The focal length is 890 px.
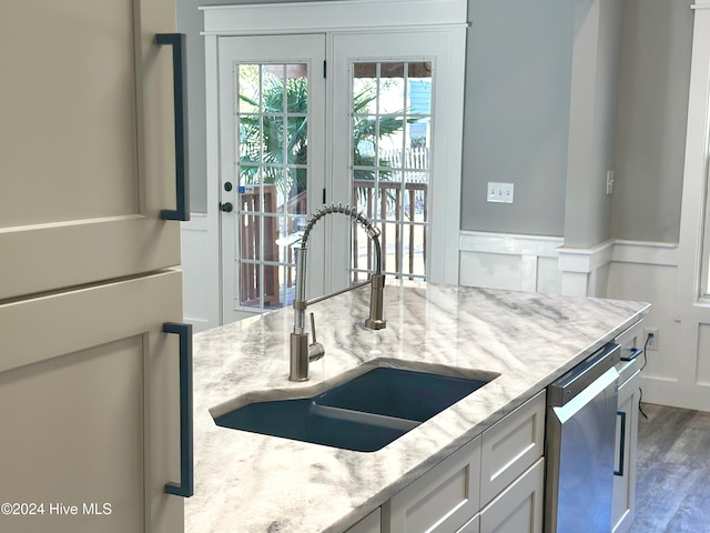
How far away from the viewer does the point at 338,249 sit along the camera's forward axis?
19.0 ft

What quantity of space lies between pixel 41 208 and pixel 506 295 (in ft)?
8.32

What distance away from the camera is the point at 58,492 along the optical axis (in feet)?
2.91

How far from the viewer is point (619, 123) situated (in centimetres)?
516

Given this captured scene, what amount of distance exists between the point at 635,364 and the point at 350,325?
3.44ft

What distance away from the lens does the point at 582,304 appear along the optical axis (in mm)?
3102

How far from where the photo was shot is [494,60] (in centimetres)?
520

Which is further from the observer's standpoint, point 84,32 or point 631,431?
point 631,431

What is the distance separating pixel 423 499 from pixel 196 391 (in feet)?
2.09

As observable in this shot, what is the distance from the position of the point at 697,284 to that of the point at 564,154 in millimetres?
1050

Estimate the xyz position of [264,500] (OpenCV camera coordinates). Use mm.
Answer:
(-144, 373, 1418)

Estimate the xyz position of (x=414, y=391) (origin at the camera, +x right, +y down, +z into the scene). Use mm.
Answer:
(159, 334, 2373)

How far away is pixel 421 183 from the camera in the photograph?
18.1 feet

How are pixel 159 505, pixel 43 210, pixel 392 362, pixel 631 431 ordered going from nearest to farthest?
pixel 43 210, pixel 159 505, pixel 392 362, pixel 631 431

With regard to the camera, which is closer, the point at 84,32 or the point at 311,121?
the point at 84,32

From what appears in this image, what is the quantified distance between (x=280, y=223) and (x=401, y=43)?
1.44 meters

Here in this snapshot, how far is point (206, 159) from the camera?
6.09 m

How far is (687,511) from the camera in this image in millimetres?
3633

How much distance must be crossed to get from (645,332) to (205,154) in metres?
3.09

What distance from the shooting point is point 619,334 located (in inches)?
112

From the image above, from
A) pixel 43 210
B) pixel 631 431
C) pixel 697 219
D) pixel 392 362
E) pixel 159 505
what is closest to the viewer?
pixel 43 210

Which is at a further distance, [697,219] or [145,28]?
[697,219]

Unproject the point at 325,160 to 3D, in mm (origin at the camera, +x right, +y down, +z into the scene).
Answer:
(-190, -686, 5746)
